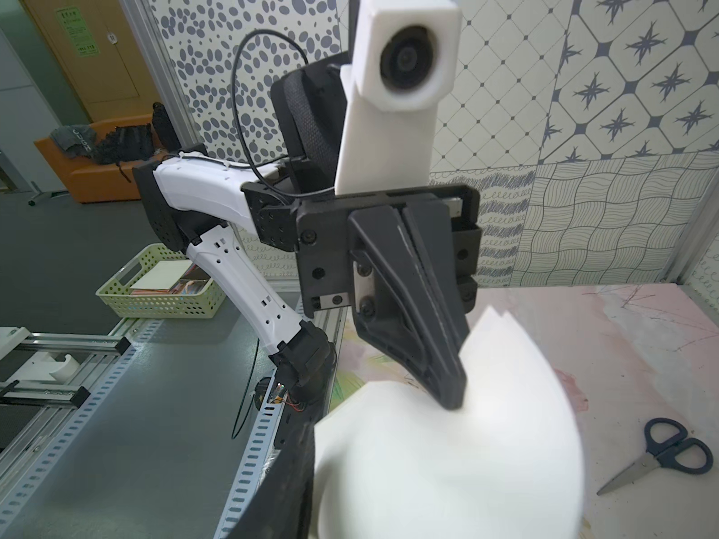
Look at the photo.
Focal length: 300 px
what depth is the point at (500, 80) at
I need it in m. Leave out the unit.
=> 0.512
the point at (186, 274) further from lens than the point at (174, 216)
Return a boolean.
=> true
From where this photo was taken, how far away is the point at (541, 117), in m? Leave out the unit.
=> 0.540
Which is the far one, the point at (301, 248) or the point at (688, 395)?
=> point at (688, 395)
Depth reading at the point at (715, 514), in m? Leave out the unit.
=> 0.380
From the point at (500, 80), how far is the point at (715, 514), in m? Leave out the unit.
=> 0.629
